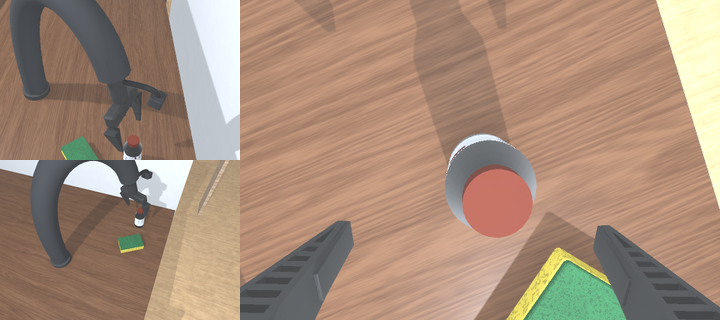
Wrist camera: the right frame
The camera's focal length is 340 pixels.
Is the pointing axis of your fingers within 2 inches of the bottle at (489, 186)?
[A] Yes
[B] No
A
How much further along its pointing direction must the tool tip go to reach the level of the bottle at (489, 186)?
0.7 centimetres
